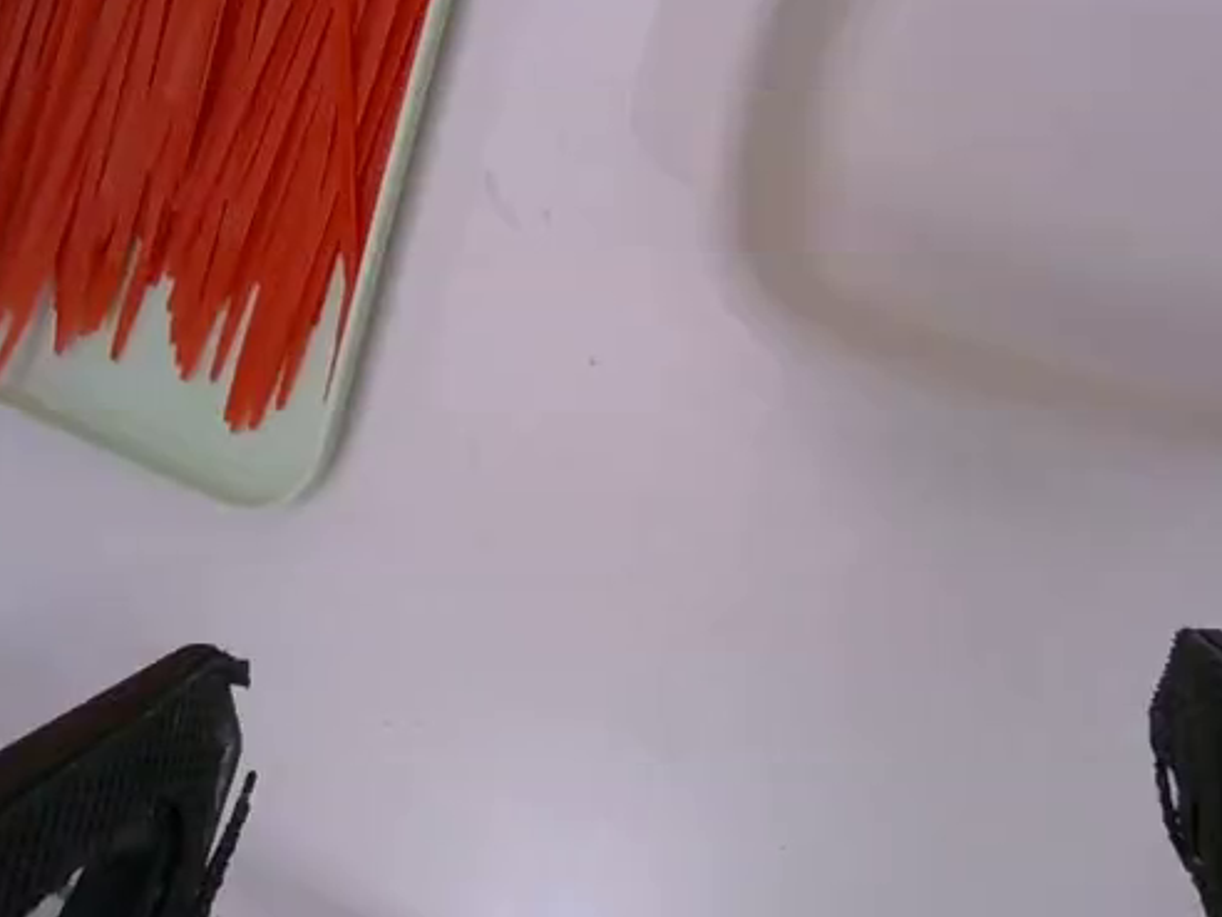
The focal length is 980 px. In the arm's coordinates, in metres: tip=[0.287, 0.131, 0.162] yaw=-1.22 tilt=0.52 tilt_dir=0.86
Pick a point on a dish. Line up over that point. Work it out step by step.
Dish: pixel (1091, 140)
Where the gripper would land: (886, 452)
Error right in the image ≈ 0.056 m
Error up in the image ≈ 0.087 m
Image right, in the arm's axes = (cos(yaw), sin(yaw)) = (cos(-1.22), sin(-1.22)) = (0.344, -0.939)
Image up, in the arm's axes = (-sin(yaw), cos(yaw)) = (0.939, 0.344)
Move = error right × image right + error up × image up = 0.056 × (0.344, -0.939) + 0.087 × (0.939, 0.344) = (0.101, -0.023) m
New position = tip + move = (0.287, 0.131) + (0.101, -0.023) = (0.388, 0.108) m
Length of the move = √(0.101² + (-0.023)²) = 0.104 m
Lined up to begin with (within 0.02 m)? 0.104 ≥ 0.02, so no
